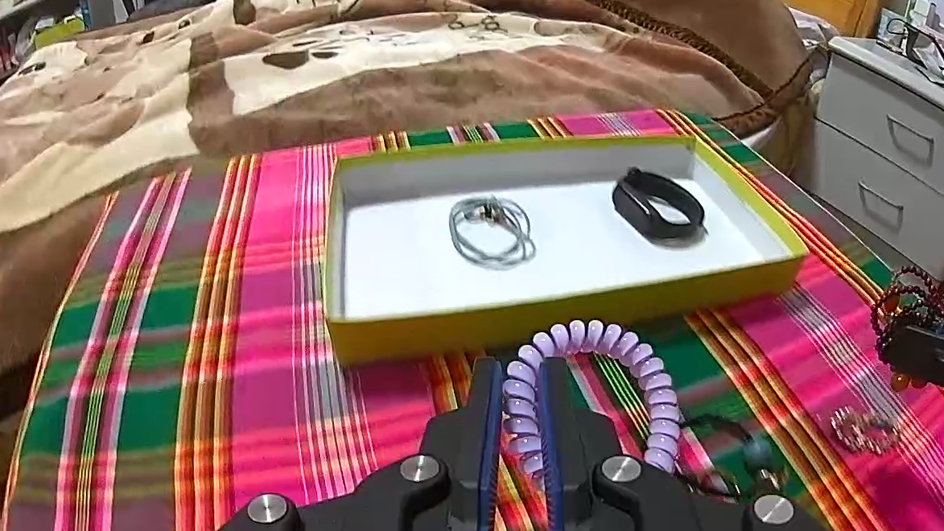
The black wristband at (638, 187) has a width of 2.6 inches.
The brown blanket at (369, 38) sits 31.3 inches from the camera.
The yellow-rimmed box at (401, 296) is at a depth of 10.5 inches.
